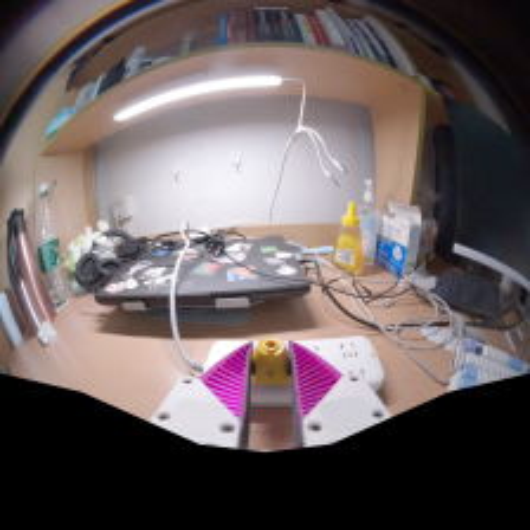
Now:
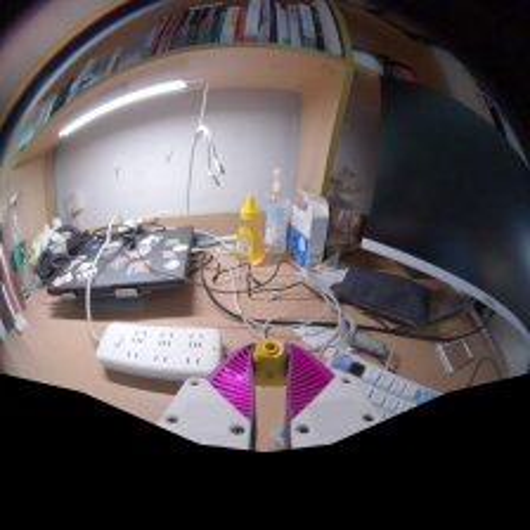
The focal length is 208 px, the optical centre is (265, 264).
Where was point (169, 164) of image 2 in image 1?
[238, 173]
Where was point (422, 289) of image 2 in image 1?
[494, 287]
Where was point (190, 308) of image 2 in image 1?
[310, 320]
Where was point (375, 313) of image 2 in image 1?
[466, 311]
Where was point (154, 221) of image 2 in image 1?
[232, 230]
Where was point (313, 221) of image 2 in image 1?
[410, 229]
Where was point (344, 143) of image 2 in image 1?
hidden
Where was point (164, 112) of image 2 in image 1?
[230, 118]
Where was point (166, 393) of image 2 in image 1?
hidden
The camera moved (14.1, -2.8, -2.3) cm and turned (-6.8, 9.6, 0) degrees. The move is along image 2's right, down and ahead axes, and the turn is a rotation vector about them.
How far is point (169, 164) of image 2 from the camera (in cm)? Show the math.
Same point in image 1: (238, 173)
Lens distortion: too large to triangulate
Estimated depth ≈ 59.1 cm
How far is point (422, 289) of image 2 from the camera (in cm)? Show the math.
Same point in image 1: (494, 287)
Lens distortion: too large to triangulate
Estimated depth ≈ 28.2 cm
